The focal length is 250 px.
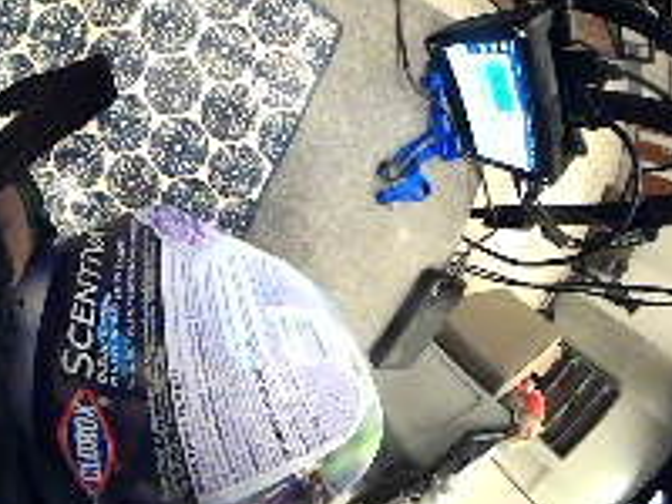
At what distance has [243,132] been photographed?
0.150 meters

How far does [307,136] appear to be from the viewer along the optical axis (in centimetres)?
17.5

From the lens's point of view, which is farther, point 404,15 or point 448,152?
point 448,152

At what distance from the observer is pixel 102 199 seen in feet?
0.430

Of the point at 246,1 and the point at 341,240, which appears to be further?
the point at 341,240

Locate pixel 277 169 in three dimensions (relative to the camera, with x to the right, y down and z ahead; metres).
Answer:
(-0.044, -0.060, 0.177)

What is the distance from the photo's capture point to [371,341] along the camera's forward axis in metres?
0.336

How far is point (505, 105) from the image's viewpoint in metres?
0.150

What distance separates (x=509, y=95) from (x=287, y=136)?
16.9cm

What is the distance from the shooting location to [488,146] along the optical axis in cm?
20.1

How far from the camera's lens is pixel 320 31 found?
13.1 centimetres

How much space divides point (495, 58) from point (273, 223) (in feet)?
0.693

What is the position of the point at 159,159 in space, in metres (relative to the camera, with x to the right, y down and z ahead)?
(-0.117, -0.055, 0.136)

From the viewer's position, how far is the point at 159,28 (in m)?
0.090

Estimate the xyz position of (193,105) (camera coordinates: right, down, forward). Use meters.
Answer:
(-0.092, -0.089, 0.127)

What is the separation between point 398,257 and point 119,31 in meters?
0.308

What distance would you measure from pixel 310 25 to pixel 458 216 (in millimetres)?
257

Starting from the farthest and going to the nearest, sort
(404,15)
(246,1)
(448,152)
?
(448,152)
(404,15)
(246,1)

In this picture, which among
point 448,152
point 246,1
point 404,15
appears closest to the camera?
point 246,1

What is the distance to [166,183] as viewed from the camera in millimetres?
146

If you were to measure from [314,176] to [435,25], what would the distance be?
0.589 feet
